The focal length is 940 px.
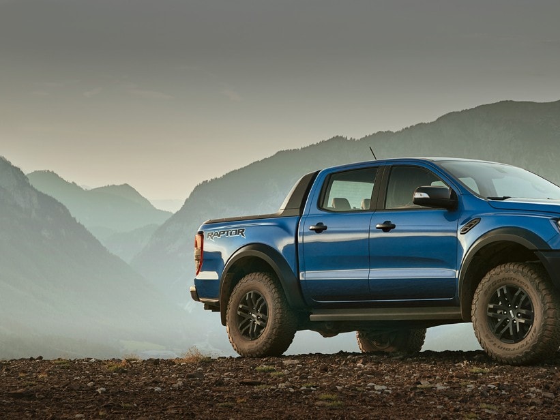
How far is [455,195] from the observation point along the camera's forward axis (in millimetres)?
9588

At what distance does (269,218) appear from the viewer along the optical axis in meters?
11.7

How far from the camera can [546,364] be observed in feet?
30.7

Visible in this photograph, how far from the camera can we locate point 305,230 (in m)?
11.1

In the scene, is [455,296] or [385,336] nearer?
[455,296]

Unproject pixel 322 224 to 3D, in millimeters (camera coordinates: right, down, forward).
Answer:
(487, 169, 10829)

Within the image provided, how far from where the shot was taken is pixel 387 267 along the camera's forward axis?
1010 centimetres

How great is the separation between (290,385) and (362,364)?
176 cm

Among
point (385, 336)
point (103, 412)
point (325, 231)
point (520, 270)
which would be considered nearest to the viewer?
point (103, 412)

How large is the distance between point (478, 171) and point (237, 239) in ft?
11.0

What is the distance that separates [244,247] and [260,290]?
1.95ft

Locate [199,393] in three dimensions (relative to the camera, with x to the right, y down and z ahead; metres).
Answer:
(-0.71, 1.63, 8.40)

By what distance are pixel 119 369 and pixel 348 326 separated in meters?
2.66

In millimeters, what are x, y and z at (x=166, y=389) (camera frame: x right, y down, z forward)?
(-1038, 1645, 8709)

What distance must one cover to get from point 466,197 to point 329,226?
1856 mm

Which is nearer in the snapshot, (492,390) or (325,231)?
(492,390)

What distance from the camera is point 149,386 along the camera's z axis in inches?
355

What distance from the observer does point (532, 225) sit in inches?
351

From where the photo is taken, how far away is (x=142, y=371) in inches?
415

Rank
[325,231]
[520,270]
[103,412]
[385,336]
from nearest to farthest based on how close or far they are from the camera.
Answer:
[103,412] < [520,270] < [325,231] < [385,336]

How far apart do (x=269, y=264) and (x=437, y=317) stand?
2556 millimetres

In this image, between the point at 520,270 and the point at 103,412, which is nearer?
the point at 103,412

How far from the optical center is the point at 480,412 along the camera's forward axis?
7137mm
